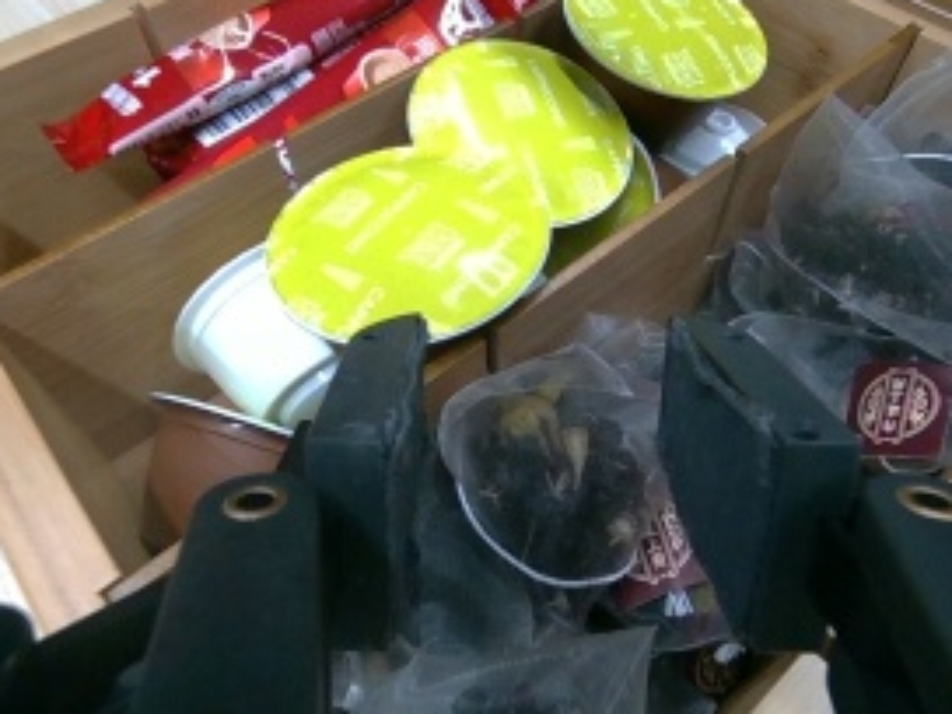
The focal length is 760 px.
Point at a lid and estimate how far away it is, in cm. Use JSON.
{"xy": [414, 229], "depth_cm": 13.9}
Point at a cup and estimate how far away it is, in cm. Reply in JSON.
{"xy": [239, 337], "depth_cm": 16.0}
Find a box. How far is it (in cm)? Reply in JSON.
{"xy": [40, 267], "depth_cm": 14.4}
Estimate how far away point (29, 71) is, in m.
0.187
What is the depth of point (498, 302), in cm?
12.8
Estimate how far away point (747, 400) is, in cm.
7.8
